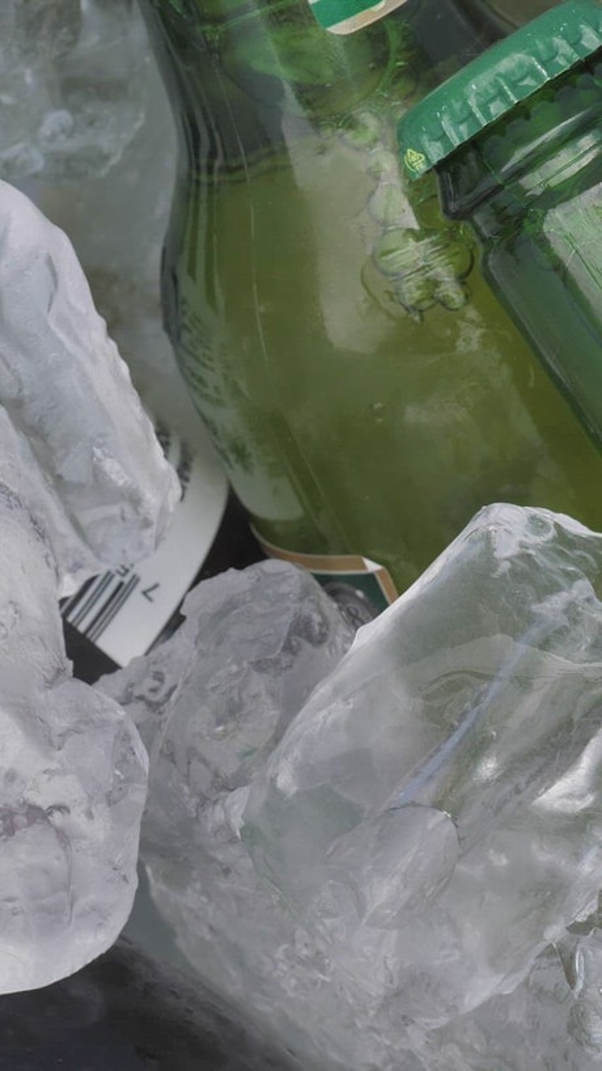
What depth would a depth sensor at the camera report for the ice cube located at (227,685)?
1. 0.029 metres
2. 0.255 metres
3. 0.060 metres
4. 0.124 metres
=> 2. 0.255 metres
